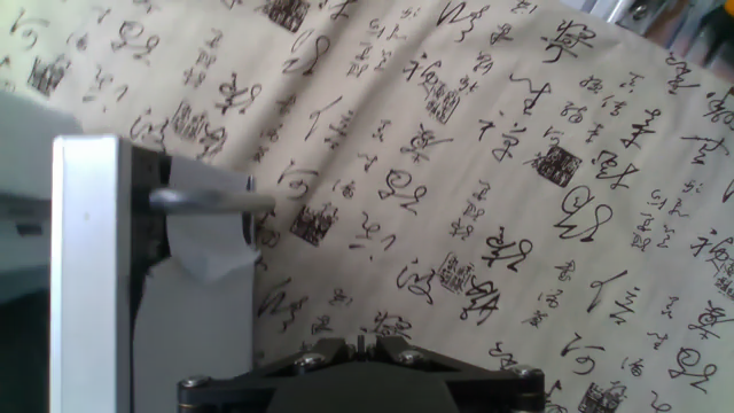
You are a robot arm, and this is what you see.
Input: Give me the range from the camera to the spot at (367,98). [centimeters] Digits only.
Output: 47.5
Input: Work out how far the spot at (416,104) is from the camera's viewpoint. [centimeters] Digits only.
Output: 47.8
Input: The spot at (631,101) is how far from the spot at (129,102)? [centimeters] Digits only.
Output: 46.0
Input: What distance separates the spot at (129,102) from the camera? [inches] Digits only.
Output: 18.6
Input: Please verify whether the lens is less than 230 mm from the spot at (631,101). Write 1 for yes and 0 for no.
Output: 0
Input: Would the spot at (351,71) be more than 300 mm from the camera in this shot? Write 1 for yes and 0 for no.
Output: 1
